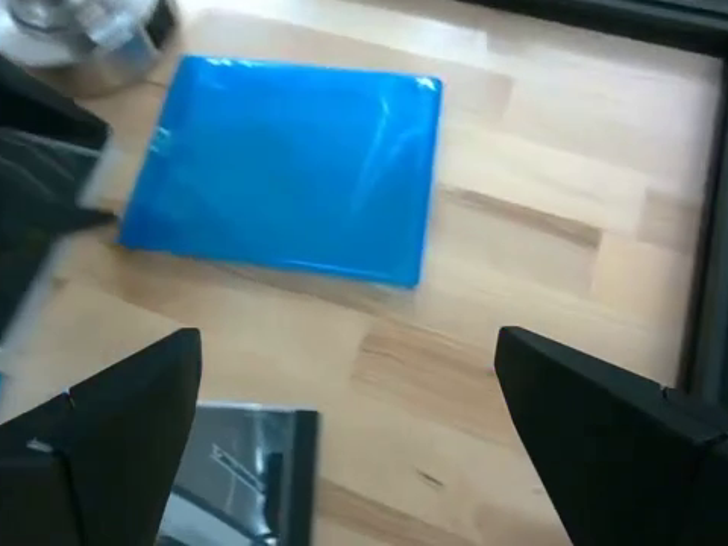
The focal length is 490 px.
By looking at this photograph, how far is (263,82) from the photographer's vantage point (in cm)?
30.9

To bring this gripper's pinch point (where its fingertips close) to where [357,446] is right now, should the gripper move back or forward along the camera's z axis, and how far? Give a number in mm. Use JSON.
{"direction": "forward", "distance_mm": 133}

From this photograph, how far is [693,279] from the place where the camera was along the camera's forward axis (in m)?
0.274

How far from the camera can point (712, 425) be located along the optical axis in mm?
68

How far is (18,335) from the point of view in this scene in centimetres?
25.7

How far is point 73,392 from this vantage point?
0.229ft

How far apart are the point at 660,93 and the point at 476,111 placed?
111 millimetres

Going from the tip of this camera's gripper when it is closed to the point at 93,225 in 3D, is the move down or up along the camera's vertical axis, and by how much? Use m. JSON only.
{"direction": "up", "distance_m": 0.040}

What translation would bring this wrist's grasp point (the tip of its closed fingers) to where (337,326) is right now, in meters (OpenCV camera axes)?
(-0.014, 0.010, 0.154)

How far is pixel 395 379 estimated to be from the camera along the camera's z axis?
255 mm

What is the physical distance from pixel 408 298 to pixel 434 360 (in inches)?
1.40

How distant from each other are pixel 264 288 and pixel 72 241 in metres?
0.123

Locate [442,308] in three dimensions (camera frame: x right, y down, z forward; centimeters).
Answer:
(4.1, 1.9, 26.8)

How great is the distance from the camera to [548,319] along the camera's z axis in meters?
0.267

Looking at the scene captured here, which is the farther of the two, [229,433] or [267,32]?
[267,32]

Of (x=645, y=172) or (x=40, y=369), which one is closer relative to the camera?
(x=40, y=369)

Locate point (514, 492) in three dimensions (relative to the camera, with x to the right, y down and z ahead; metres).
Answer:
(0.070, 0.102, 0.238)

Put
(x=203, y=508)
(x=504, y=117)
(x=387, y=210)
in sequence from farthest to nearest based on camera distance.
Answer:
(x=504, y=117), (x=387, y=210), (x=203, y=508)

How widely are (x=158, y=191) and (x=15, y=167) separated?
0.341 ft

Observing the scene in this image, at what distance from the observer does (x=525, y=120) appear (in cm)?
30.9

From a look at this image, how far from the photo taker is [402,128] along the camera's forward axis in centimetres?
29.6

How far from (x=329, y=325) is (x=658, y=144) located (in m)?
0.219

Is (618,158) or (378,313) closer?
(378,313)

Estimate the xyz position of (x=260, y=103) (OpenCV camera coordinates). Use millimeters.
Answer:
(-65, -106, 303)

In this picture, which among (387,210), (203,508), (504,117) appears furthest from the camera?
(504,117)

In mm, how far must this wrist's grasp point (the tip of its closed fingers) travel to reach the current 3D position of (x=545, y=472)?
42

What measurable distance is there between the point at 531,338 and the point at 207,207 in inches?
8.83
